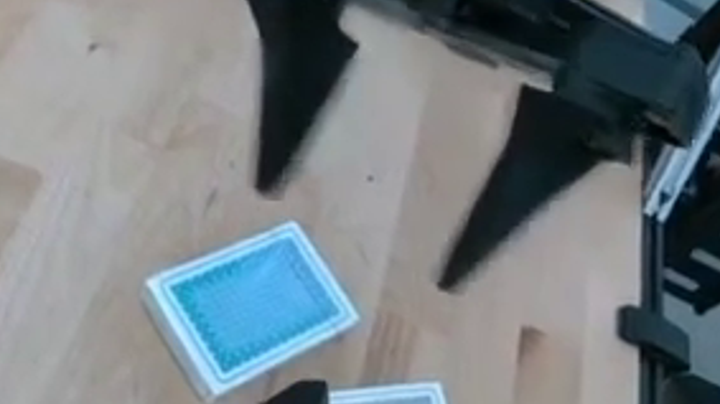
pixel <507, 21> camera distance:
0.273 m.
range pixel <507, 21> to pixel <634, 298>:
0.334 m.
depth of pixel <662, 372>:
0.530 m.
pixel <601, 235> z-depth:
0.571 m.
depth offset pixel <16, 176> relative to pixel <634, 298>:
-0.132 m.
